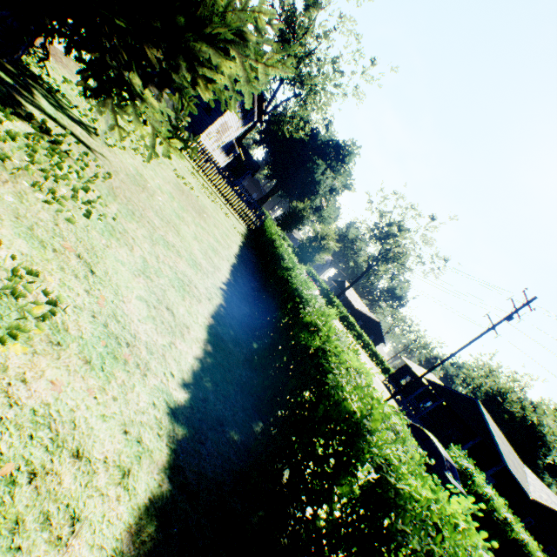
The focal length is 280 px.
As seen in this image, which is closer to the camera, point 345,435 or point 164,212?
point 345,435

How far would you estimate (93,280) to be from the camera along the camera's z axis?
3346 millimetres

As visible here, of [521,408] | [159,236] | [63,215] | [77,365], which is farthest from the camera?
[521,408]

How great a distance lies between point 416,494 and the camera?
205 centimetres

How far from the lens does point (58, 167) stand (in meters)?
4.36

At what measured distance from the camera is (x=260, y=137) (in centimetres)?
6000

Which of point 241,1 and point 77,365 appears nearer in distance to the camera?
point 77,365

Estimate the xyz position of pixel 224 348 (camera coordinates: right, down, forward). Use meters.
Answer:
(-0.98, 1.28, 5.07)

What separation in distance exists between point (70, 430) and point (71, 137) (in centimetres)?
597

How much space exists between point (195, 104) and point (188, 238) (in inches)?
842

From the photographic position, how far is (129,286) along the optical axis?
3.87 m

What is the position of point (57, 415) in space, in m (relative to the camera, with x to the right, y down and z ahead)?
(-1.63, 1.01, 2.05)

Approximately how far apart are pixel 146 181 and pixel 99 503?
25.8ft

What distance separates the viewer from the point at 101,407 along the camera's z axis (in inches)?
93.4

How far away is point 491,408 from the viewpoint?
52.8 meters

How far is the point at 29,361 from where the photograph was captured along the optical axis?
2.14 meters

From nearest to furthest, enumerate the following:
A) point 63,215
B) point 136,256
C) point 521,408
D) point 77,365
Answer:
point 77,365 → point 63,215 → point 136,256 → point 521,408

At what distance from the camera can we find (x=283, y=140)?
2164 inches

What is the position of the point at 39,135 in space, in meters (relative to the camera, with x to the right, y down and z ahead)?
(-3.83, -2.30, 4.46)

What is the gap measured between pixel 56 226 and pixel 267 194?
216 feet

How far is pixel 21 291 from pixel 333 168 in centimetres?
6898

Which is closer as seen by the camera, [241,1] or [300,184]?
[241,1]

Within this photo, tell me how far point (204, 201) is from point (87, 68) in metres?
8.80
